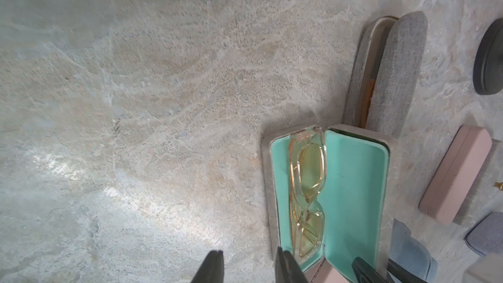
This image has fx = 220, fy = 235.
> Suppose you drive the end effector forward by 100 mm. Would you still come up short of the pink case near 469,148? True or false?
true
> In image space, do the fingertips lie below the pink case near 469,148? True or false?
true
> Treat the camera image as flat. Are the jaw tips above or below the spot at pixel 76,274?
above
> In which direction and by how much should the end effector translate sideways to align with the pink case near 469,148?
right 14.1 in
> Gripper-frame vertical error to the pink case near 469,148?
down 3.9 in
